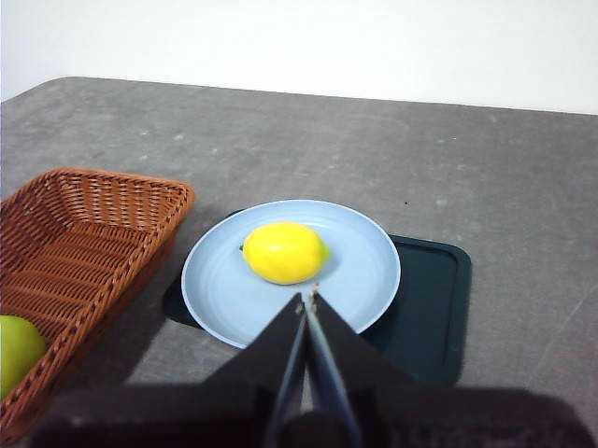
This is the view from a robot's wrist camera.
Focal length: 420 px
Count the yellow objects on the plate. There is one yellow object on the plate.
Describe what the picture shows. A gripper points toward a light blue plate holding a yellow lemon-like object on a black tray, with a brown woven basket containing a green object to the left on a gray surface.
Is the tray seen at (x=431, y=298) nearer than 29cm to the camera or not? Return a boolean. false
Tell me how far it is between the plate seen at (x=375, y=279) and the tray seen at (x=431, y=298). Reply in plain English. The segment joining the plate seen at (x=375, y=279) and the tray seen at (x=431, y=298) has a length of 5.2cm.
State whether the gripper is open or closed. The gripper looks closed, with its fingertips together.
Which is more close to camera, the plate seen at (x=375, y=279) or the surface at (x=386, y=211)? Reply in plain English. Between the plate seen at (x=375, y=279) and the surface at (x=386, y=211), the one more in the foreground is the plate seen at (x=375, y=279).
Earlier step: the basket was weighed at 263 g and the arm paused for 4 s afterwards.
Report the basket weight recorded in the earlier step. 263 g
